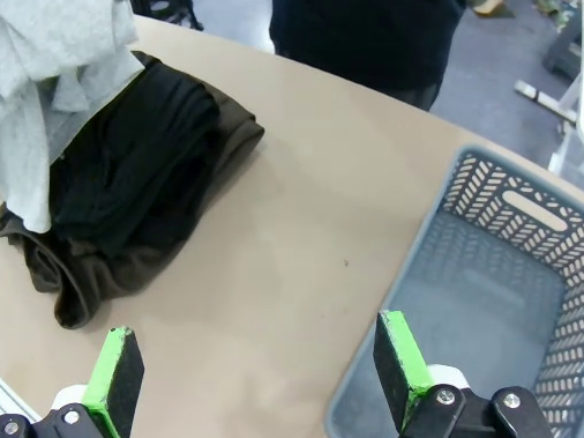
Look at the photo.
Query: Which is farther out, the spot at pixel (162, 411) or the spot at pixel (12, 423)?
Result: spot at pixel (162, 411)
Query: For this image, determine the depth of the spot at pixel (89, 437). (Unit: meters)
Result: 0.079
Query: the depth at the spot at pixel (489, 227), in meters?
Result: 0.470
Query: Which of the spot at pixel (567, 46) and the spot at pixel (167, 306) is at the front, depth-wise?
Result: spot at pixel (167, 306)
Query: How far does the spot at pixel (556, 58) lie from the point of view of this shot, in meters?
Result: 1.760
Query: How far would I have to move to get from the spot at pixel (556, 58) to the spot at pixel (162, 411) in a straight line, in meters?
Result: 2.279
